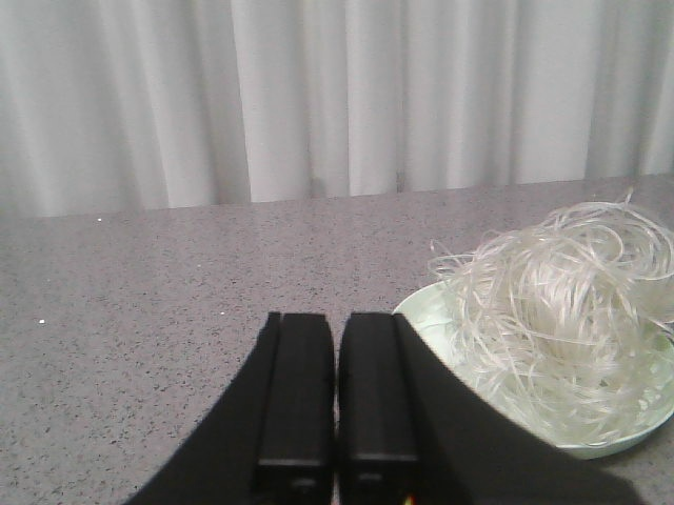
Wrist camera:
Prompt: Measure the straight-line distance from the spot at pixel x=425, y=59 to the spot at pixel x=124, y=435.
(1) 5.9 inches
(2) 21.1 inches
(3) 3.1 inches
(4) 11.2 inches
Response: 2

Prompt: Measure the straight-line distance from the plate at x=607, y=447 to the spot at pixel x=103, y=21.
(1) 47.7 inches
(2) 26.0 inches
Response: 2

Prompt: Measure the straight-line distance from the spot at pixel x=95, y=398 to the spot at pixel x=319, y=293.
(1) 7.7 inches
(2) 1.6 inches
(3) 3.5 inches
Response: 1

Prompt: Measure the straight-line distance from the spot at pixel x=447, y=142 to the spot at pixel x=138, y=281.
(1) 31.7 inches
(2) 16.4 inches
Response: 2

